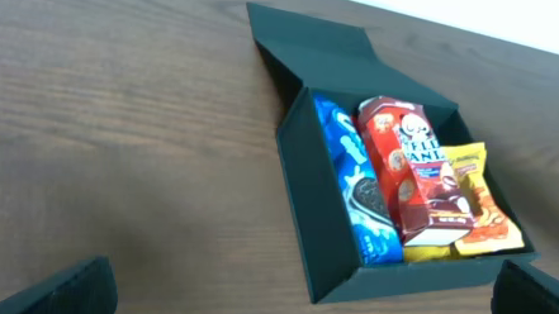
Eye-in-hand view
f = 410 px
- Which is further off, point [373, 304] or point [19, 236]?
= point [373, 304]
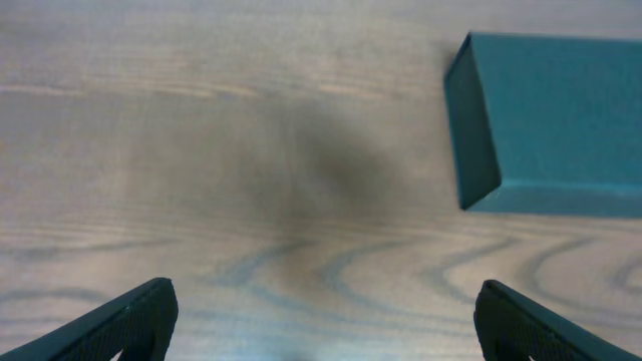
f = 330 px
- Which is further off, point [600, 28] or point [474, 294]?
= point [600, 28]
